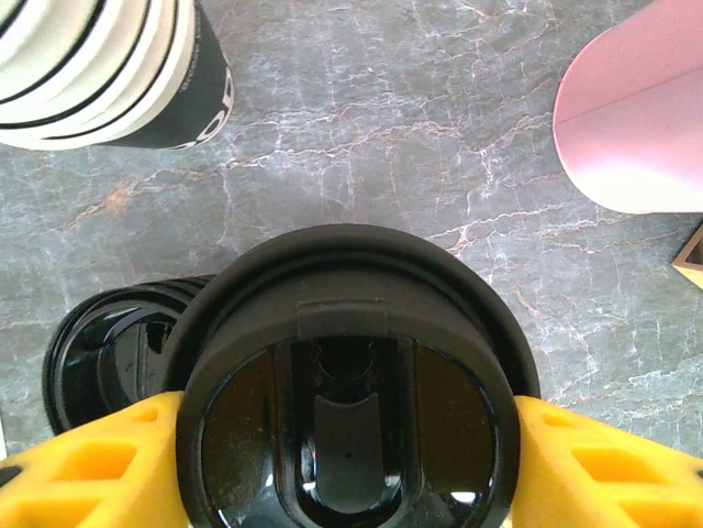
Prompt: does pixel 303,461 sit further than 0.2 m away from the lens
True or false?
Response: False.

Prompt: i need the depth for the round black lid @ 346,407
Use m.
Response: Looking through the camera, the round black lid @ 346,407 is about 0.084 m away.

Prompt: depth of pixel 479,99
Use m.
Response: From the lens, pixel 479,99 is about 0.237 m away.

